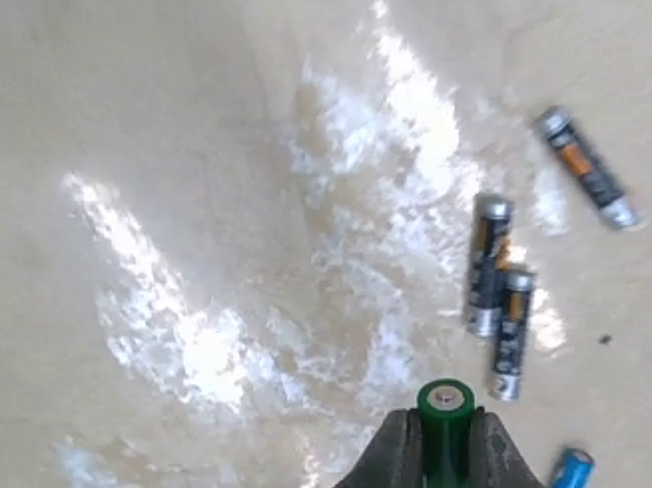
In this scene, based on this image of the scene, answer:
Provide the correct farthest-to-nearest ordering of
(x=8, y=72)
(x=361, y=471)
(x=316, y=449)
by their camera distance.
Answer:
(x=316, y=449) → (x=8, y=72) → (x=361, y=471)

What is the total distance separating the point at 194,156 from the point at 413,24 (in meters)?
0.07

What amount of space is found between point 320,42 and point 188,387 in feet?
0.36

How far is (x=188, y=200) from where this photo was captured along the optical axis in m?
0.24

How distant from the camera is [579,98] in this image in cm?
23.2

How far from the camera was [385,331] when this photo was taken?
24.7 cm

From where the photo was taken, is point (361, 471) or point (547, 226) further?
point (547, 226)

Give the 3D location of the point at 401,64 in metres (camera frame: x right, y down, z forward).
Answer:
(0.022, -0.051, 0.229)

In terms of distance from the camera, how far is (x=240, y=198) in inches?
9.33

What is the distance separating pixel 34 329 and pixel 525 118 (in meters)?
0.16

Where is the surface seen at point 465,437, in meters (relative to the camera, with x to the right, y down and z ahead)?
(0.024, 0.034, 0.133)

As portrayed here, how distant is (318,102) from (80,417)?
0.395ft

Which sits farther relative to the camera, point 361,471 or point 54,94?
point 54,94

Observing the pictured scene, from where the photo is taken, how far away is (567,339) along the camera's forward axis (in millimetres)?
249

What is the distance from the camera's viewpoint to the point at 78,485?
0.842ft

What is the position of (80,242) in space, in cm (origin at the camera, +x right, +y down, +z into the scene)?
(-6.9, 0.0, 23.9)

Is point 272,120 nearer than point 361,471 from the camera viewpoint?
No

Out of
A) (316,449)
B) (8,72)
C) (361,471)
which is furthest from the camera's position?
(316,449)

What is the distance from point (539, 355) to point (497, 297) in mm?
30

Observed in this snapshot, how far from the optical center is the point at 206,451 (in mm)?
255

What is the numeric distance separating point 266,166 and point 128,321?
2.46 inches

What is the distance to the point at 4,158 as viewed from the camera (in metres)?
0.23

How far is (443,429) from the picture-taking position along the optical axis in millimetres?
130
